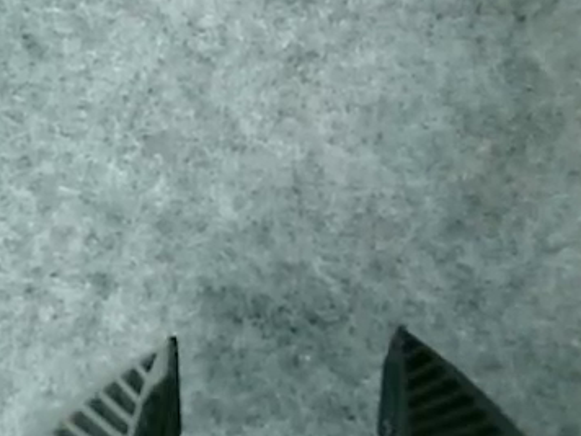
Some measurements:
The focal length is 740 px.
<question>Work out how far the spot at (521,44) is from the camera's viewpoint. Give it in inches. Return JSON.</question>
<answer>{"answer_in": 5.1}</answer>
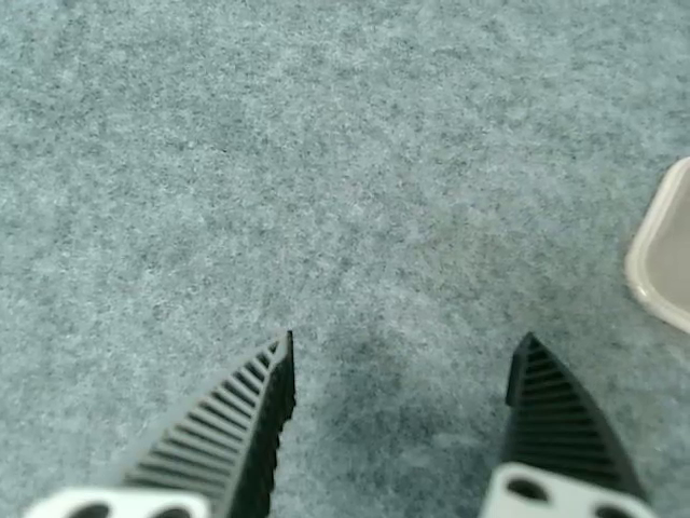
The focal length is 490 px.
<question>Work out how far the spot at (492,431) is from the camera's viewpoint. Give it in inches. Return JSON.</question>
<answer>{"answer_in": 5.3}</answer>
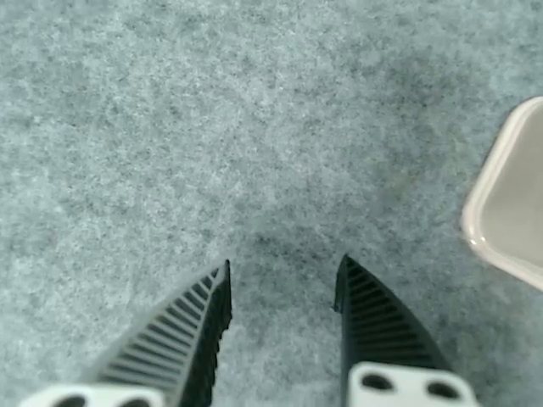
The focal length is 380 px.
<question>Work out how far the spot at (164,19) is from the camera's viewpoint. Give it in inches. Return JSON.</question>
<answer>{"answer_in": 4.8}</answer>
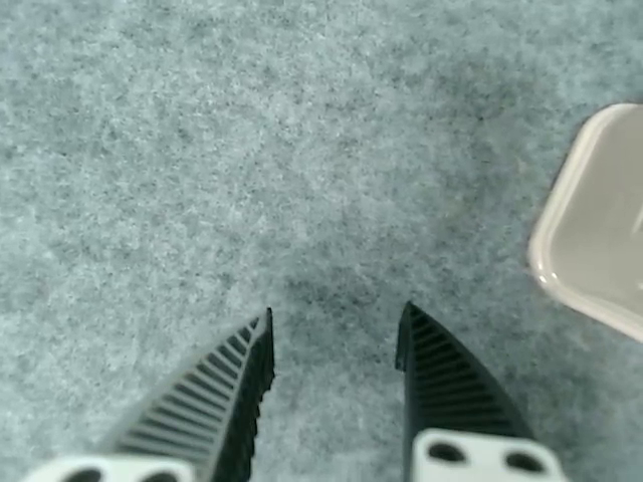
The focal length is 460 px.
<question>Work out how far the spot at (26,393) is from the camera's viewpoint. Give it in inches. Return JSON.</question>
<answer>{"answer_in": 4.7}</answer>
